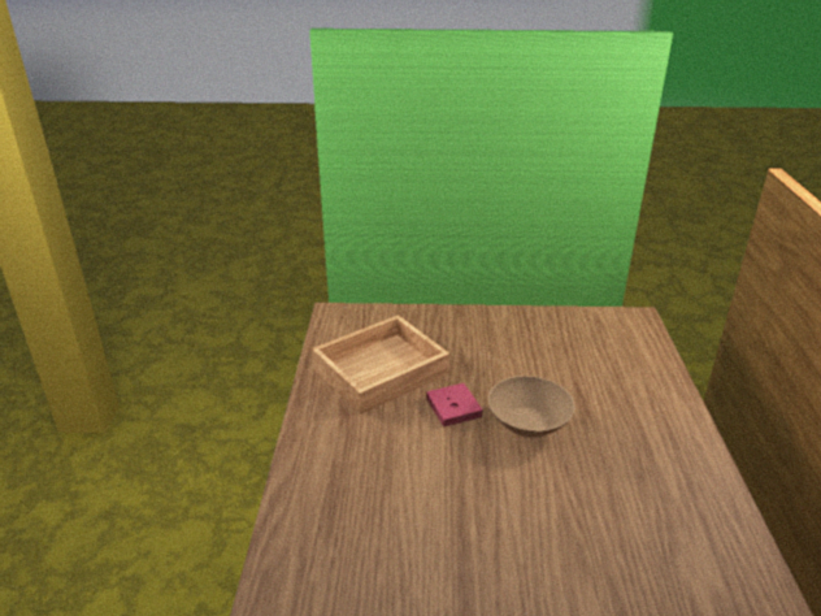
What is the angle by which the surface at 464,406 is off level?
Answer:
~1°
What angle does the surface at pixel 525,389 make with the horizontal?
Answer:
~54°
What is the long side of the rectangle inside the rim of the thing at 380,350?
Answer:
~14.9 centimetres
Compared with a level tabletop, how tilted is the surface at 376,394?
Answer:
~89°
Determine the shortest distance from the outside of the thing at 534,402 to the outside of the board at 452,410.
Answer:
~2.1 centimetres
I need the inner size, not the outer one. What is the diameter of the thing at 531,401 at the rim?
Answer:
~11.5 centimetres
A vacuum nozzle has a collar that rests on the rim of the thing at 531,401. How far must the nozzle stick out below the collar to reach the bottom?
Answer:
~3.6 centimetres
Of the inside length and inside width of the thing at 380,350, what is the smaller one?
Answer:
~12.1 centimetres
